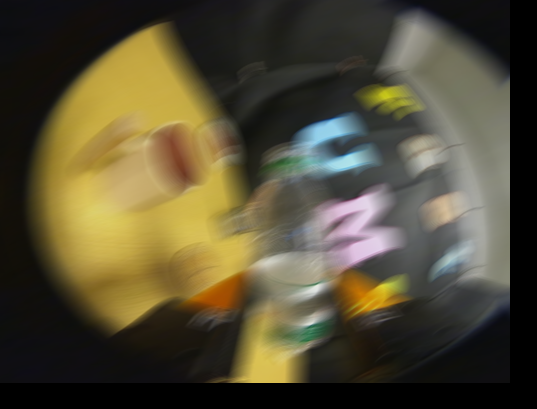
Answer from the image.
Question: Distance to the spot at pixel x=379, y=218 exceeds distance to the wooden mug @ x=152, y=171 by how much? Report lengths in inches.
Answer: 19.3 in

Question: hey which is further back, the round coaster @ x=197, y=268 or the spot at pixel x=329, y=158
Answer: the spot at pixel x=329, y=158

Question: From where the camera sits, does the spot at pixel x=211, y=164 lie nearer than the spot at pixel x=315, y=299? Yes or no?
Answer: no

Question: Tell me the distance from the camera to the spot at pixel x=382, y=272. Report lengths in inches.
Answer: 22.6 in

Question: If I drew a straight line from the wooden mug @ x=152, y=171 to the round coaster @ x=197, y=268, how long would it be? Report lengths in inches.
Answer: 8.7 in

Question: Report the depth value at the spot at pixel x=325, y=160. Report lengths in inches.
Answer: 28.5 in

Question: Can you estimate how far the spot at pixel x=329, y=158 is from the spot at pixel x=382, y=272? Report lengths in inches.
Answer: 26.3 in

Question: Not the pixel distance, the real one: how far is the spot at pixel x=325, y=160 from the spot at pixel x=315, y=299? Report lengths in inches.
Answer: 28.8 in

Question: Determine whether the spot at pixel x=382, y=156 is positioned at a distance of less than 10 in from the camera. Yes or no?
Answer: no

